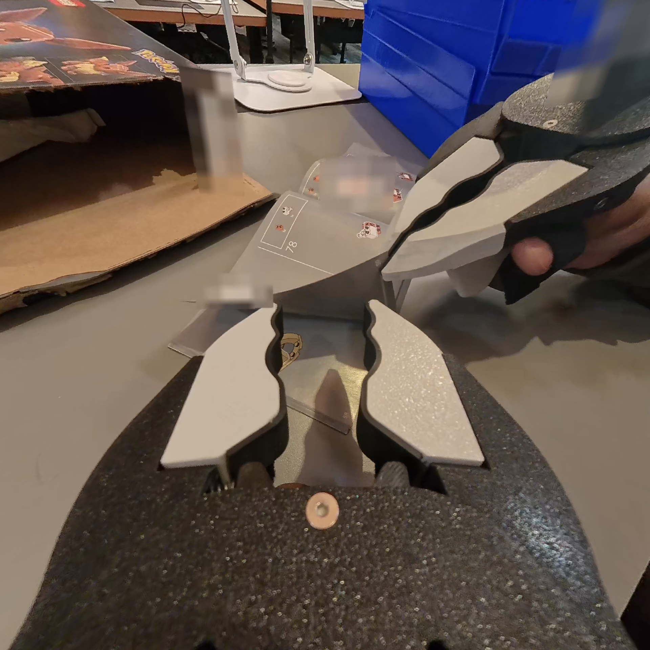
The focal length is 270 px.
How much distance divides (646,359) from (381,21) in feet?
1.727

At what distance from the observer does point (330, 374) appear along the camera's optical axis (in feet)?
0.590

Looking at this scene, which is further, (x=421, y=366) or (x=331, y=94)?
(x=331, y=94)

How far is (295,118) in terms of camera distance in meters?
0.396

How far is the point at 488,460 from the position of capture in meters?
0.062

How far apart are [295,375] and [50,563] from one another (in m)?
0.124

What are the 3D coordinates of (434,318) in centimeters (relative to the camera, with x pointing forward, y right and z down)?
(22.1, 8.9, -0.5)

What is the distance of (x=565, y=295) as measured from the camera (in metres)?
0.258

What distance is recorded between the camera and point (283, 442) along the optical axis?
0.076 meters

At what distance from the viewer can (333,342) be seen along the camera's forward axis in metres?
0.193

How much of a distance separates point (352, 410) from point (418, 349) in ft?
0.289

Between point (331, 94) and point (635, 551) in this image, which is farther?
point (331, 94)

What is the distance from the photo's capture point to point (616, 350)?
0.227 meters

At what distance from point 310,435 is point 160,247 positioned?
0.562 ft

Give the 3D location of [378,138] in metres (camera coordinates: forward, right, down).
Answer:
(0.395, 0.078, -0.271)

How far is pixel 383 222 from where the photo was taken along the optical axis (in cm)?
25.4

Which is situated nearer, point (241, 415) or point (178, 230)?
point (241, 415)

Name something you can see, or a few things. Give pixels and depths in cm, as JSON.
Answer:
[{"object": "booklet", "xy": [317, 373], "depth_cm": 17.9}]
